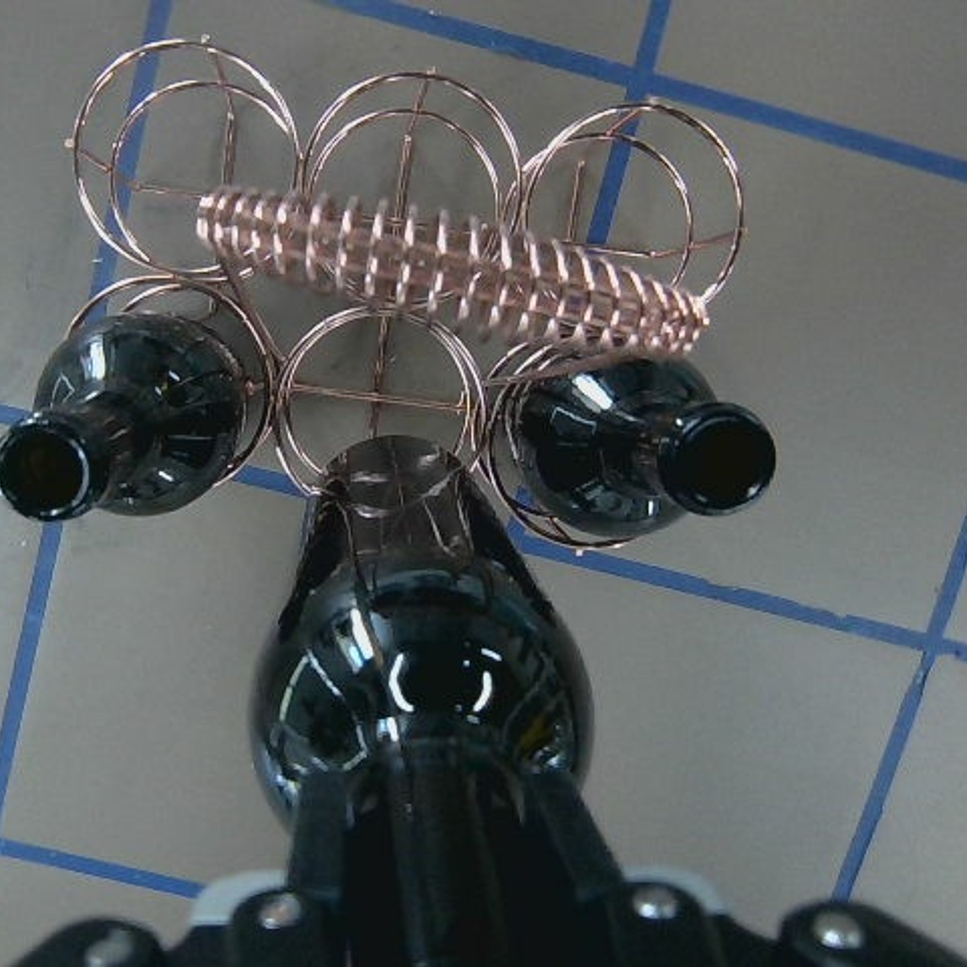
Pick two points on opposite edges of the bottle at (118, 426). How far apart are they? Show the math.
Real size ≈ 6.7 cm
Endpoints: (112, 317), (124, 512)
Size in the image = √((124 − 112)² + (512 − 317)²) = 195 px
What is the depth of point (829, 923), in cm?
10.5
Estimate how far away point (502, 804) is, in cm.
14.4
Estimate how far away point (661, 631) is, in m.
0.503
